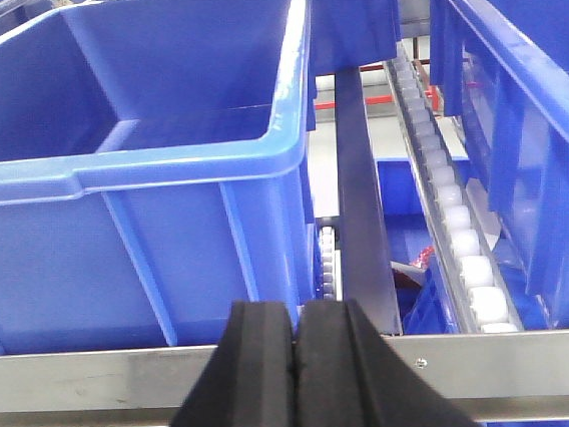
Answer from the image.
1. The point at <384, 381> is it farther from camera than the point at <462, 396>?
No
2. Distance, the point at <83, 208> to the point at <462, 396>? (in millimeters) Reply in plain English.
About 274 millimetres, straight-line.
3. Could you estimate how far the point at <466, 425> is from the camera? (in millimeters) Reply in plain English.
Estimated at 70 millimetres.
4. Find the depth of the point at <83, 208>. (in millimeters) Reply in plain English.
Roughly 276 millimetres from the viewpoint.
